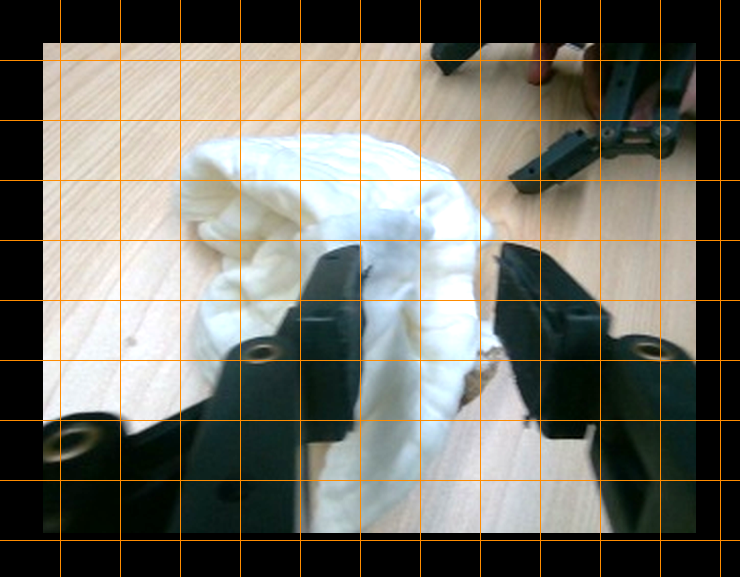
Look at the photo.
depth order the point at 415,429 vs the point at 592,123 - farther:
the point at 592,123
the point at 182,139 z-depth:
9 inches
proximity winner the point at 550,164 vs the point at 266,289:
the point at 266,289
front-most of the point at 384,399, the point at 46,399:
the point at 384,399
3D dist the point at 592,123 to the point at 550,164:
4 inches
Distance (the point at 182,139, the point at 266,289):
4 inches
